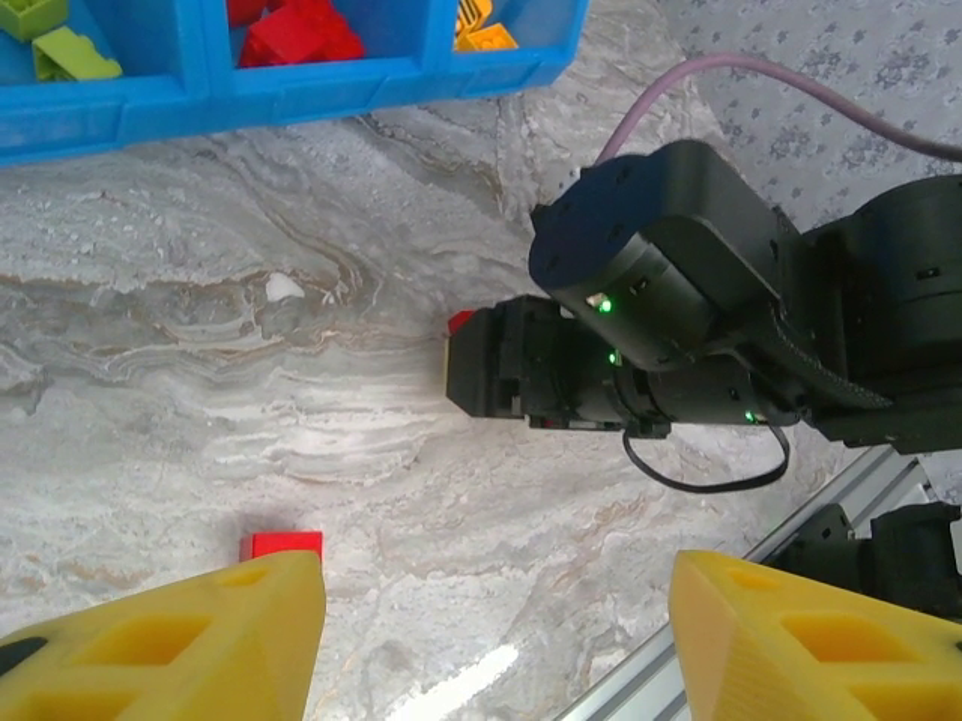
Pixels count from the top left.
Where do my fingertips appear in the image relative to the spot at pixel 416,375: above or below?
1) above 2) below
2) below
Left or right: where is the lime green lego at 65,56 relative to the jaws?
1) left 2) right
1) left
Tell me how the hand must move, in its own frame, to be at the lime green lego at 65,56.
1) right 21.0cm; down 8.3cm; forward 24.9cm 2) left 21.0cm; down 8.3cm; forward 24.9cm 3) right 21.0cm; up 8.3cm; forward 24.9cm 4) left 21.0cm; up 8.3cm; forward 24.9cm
4) left 21.0cm; up 8.3cm; forward 24.9cm
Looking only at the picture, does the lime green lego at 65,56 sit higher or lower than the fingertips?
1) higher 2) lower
1) higher
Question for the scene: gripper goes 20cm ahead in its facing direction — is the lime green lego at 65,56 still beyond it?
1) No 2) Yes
2) Yes
